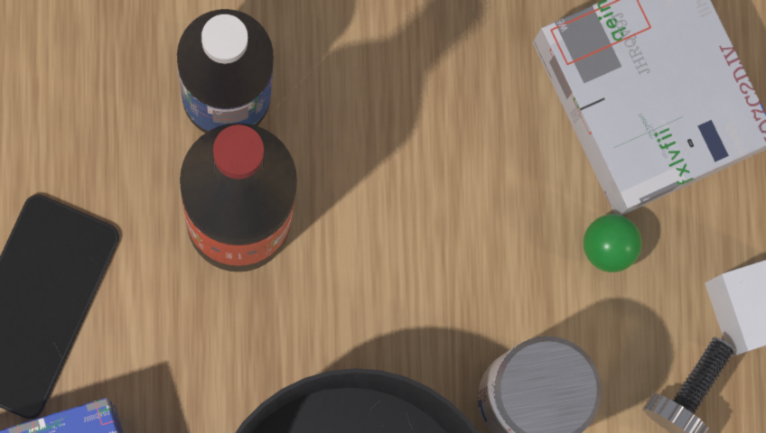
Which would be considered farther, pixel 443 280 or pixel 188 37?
pixel 443 280

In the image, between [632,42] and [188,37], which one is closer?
[188,37]

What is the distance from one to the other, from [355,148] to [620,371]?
10.04 inches

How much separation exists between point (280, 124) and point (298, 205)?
0.062m

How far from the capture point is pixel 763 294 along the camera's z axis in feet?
5.035

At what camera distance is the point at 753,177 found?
5.268 feet

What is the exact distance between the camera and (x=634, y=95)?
5.110 feet

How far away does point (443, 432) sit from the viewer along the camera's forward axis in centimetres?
155.9

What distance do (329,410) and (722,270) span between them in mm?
310

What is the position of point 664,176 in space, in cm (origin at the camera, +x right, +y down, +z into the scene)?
(20.3, -2.9, 155.0)

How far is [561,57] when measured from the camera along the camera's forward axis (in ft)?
5.112

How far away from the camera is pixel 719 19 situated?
1.570m

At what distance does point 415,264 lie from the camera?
62.18 inches

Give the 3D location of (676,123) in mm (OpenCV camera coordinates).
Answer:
(213, -68, 1557)

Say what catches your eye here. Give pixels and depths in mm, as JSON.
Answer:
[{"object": "phone", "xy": [46, 296], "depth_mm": 1550}, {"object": "bottle", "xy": [225, 69], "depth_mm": 1424}]

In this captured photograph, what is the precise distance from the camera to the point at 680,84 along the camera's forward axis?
1.561 meters

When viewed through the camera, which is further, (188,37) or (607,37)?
(607,37)

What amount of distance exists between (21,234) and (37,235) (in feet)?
0.039
